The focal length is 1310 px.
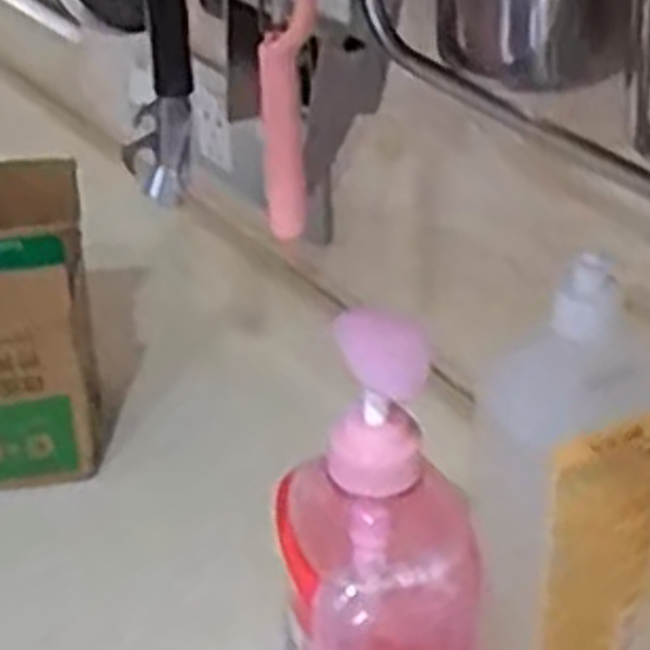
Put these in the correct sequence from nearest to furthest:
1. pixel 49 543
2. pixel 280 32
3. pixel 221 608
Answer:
1. pixel 280 32
2. pixel 221 608
3. pixel 49 543

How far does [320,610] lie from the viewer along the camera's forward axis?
0.495 meters

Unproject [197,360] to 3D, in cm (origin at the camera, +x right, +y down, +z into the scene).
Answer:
(-8.8, 2.4, 91.2)

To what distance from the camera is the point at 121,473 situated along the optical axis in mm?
799

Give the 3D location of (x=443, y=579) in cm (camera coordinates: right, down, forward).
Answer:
(4.4, 9.4, 49.3)

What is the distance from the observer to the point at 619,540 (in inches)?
23.44

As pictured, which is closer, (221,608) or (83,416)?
(221,608)

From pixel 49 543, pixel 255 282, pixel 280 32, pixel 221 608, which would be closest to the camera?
pixel 280 32

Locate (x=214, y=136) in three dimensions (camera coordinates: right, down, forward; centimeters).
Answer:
(-7.5, -12.8, 88.1)

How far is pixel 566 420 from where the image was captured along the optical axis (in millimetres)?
580

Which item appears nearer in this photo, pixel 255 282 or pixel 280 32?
pixel 280 32

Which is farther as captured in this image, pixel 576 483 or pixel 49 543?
pixel 49 543

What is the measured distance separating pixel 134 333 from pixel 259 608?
0.309 metres

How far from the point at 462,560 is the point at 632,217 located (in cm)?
21.0

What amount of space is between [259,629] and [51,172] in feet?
0.996

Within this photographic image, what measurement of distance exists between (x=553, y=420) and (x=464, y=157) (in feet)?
0.599

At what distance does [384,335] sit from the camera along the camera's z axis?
467 millimetres

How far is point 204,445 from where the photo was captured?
0.785 metres

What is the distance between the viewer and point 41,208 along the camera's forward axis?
80.3 centimetres

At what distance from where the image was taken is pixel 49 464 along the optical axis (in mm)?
785

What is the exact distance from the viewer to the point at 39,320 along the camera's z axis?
28.79 inches

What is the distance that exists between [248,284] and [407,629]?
0.486 m

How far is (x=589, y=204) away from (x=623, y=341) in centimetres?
9.7
